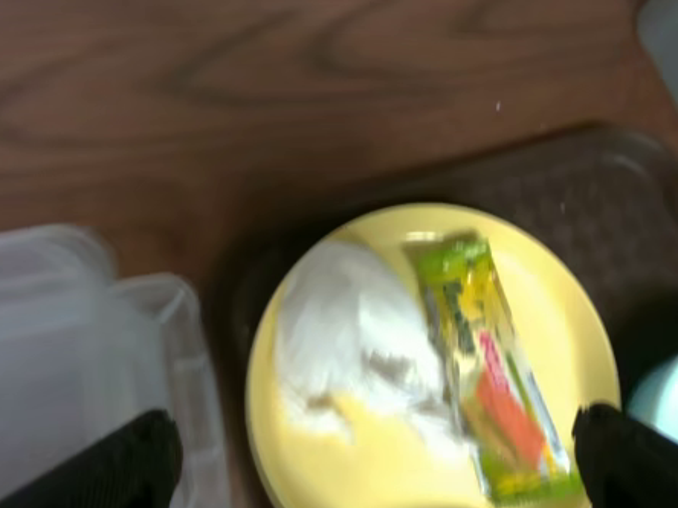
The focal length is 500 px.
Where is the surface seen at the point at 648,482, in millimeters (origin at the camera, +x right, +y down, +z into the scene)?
(42, 31, 64)

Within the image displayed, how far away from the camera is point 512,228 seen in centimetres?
26.2

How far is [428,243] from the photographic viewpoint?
270 millimetres

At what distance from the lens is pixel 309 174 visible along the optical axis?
293 millimetres

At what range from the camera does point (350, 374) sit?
23.0 cm

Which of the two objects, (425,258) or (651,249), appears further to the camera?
(651,249)

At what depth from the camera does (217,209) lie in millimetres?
285

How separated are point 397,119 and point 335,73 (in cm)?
5.0

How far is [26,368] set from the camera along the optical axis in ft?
0.834

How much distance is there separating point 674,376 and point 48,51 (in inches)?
15.31

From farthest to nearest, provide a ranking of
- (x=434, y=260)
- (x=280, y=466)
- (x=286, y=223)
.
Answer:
(x=286, y=223)
(x=434, y=260)
(x=280, y=466)

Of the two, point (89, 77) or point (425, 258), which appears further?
point (89, 77)

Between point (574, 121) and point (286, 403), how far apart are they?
248 mm

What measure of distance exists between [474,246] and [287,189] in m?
0.110

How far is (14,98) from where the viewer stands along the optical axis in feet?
0.989

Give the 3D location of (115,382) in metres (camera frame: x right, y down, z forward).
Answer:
(-0.110, 0.064, 0.252)

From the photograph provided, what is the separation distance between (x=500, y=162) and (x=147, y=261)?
0.210 m

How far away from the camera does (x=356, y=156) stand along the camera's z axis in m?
0.298

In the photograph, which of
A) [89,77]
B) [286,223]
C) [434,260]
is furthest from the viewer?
[89,77]

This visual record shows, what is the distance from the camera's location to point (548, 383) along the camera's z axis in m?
0.255

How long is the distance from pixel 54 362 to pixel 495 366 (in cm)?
22.3

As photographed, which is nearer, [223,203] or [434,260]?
[434,260]

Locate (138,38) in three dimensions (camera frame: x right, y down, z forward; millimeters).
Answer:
(-124, -134, 317)
